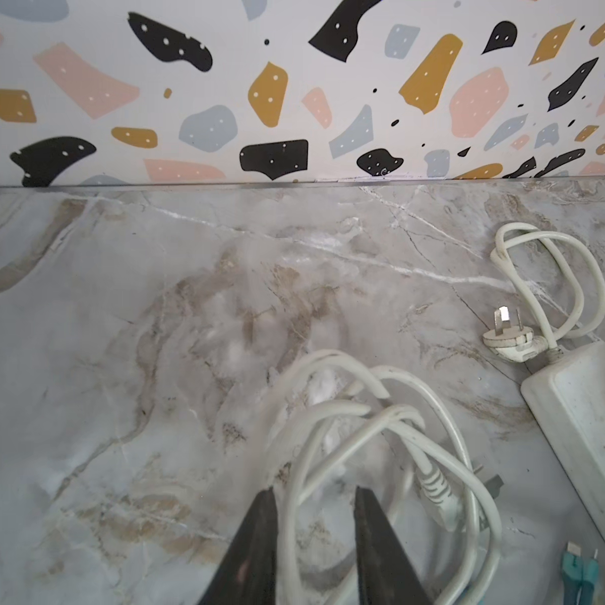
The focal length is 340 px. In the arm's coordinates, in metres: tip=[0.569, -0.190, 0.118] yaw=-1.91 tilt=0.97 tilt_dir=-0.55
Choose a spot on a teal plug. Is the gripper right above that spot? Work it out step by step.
Teal plug: pixel (571, 557)
Where the gripper would land: (265, 502)
Error right in the image ~ 0.198 m
Error up in the image ~ -0.032 m
Image right, in the arm's axes = (cos(yaw), sin(yaw)) = (cos(-1.91), sin(-1.91)) = (-0.333, -0.943)
Image up, in the arm's axes = (-sin(yaw), cos(yaw)) = (0.943, -0.333)
Move = error right * image right + error up * image up = 0.198 * (-0.333, -0.943) + (-0.032) * (0.943, -0.333) = (-0.096, -0.176) m
Target = tip + move = (0.569, -0.190) + (-0.096, -0.176) = (0.473, -0.366) m
Distance to move = sqrt((-0.096)**2 + (-0.176)**2) = 0.200 m
Lined up (within 0.02 m)? 0.200 >= 0.02, so no
